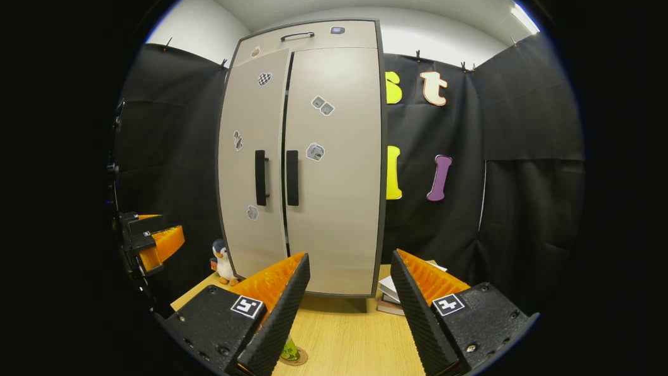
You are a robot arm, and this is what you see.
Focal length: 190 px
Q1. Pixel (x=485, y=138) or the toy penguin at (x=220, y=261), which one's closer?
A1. toy penguin at (x=220, y=261)

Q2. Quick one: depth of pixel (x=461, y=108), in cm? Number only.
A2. 96

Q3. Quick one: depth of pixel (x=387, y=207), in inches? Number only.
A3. 41

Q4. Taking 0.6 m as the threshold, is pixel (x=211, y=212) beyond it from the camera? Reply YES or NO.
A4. YES.

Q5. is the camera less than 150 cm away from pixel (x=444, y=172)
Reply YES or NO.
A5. YES.

